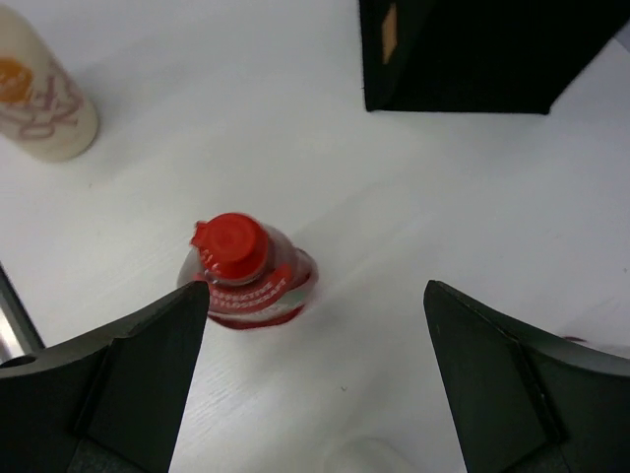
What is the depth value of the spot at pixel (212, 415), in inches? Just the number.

12.6

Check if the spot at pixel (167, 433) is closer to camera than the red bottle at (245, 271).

yes

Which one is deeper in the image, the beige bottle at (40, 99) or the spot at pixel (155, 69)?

spot at pixel (155, 69)

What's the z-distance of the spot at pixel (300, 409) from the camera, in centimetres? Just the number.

32.7

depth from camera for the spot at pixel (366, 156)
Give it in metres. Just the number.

0.394

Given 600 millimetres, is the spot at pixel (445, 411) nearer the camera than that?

yes

